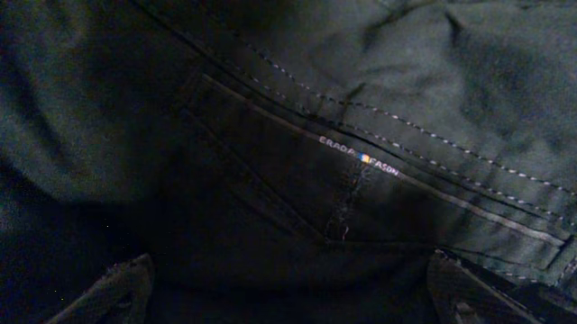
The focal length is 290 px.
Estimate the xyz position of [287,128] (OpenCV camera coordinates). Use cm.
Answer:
(-0.1, -1.4, 11.7)

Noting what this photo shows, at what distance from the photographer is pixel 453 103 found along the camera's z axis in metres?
0.125

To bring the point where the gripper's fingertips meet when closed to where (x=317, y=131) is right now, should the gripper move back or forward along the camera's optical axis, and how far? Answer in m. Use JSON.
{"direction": "forward", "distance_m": 0.022}

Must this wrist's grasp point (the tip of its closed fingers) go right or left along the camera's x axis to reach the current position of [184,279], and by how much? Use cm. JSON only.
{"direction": "left", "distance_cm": 3.8}

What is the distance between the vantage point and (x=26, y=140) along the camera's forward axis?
104 mm

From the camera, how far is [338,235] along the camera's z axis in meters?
0.110

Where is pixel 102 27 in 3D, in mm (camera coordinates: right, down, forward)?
(-77, -55, 118)

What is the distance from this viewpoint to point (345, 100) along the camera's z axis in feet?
0.405

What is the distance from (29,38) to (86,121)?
39mm

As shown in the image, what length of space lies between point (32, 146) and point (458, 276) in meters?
0.145

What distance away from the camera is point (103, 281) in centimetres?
7.2

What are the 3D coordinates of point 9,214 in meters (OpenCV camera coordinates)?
(-0.095, 0.018, 0.098)

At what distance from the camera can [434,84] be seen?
0.415ft

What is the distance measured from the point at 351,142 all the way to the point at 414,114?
3.1 cm

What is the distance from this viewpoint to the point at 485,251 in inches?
4.26

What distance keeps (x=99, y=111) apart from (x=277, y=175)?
0.243 feet

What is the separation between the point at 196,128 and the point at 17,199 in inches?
2.55

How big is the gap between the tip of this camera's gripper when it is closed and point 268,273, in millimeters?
16

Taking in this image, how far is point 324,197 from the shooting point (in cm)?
11.1

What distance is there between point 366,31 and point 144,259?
0.410ft

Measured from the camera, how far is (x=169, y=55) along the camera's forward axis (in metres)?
0.120

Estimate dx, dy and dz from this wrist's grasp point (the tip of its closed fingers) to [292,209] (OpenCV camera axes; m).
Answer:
(0.002, -0.016, 0.016)
